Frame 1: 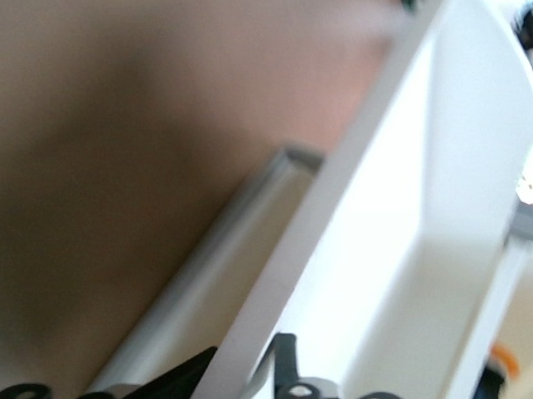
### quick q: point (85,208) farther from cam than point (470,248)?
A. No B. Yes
A

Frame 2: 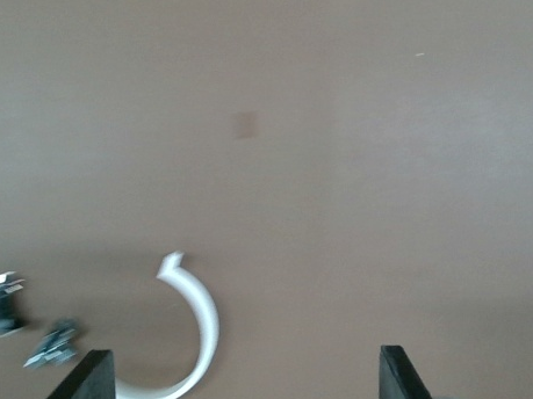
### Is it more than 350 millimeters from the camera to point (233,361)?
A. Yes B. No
A

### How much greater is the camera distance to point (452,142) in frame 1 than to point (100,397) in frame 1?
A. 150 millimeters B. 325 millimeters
A

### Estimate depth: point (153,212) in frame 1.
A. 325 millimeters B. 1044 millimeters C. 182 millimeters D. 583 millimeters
A

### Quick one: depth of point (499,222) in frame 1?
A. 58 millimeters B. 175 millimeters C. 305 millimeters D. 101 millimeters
C

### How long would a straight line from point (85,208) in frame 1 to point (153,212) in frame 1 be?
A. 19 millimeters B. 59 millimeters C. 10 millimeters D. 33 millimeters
B

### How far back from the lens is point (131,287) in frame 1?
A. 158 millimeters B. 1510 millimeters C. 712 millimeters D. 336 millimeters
D

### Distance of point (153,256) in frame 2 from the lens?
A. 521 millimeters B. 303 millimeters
A

